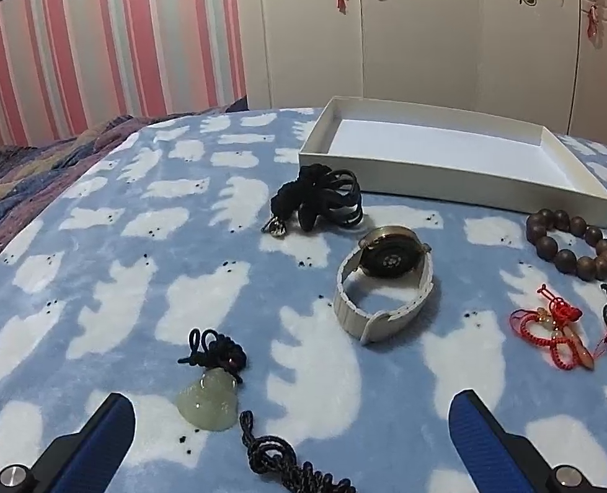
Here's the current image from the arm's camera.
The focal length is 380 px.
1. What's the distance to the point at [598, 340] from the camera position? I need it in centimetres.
19.4 cm
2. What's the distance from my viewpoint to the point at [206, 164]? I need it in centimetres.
42.7 cm
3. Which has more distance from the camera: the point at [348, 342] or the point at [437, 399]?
The point at [348, 342]
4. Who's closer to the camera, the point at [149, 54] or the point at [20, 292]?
The point at [20, 292]
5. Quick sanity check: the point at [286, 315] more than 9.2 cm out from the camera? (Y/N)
Y
